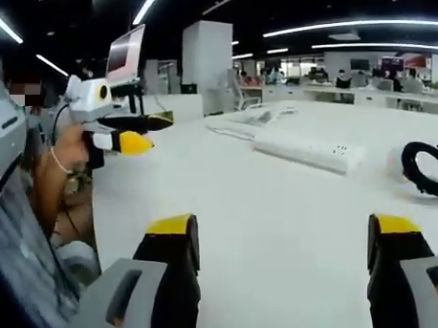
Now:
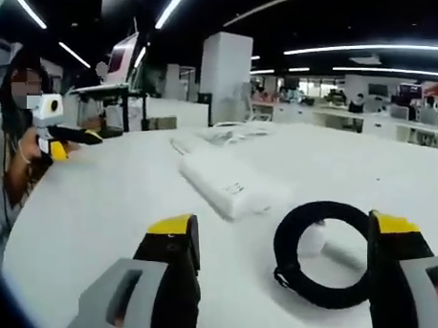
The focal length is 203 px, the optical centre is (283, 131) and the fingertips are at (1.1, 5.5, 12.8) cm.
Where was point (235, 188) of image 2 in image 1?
[341, 149]
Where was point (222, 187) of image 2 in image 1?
[325, 153]
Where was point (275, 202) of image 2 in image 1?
[363, 158]
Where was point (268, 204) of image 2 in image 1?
[359, 160]
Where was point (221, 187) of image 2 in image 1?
[324, 153]
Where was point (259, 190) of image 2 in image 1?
[352, 150]
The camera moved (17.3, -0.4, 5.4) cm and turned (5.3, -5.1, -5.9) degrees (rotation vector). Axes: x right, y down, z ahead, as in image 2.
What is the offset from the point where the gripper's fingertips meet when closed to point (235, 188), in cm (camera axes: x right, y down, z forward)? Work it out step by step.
In image 1: (341, 149)
Lens distortion: small
Without the rotation = (341, 149) rotated by (-5.3, 5.1, 5.9) degrees = (359, 176)
Shift in x = 359 − 235 = 124 px
Pixels from centre = 359 − 283 = 76 px
Depth = (focal length × move right − pixels from centre × move ahead) / shift = (203 × 17.3 − 76 × 5.4) / 124 = (3511.9 − 410.4) / 124 = 3101.5 / 124 = 25.0 cm
Right of the camera ≈ -6.1 cm
Down from the camera ≈ 7.5 cm
From the fingertips = (right, down, depth) − fingertips = (-6.1, 7.5, 25.0) − (1.1, 5.5, 12.8) = (-7.2, 2.0, 12.2) cm
Between the fingers? no
